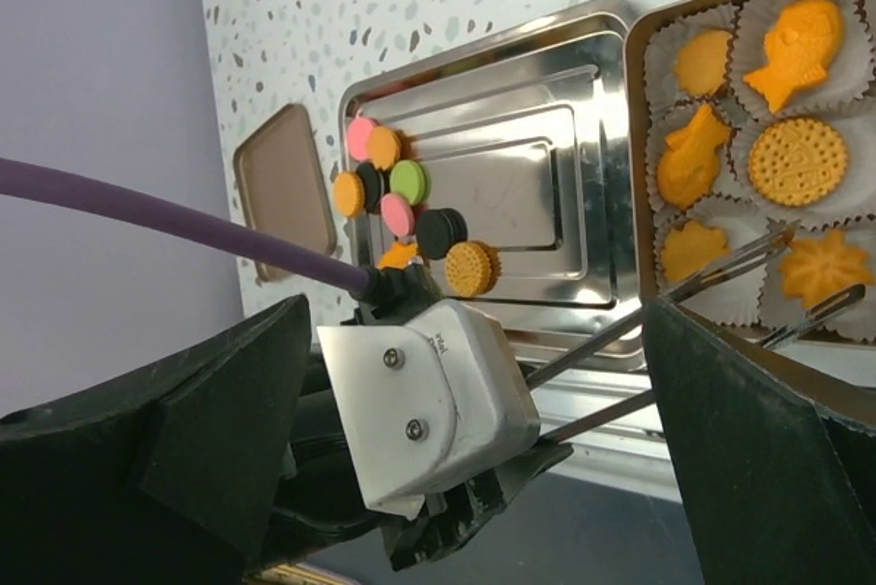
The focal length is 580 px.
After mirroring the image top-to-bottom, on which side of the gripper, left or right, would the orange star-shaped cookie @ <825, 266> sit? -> Right.
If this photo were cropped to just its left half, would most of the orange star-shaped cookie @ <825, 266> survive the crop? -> No.
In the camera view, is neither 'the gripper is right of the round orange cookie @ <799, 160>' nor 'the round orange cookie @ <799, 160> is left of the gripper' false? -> No.
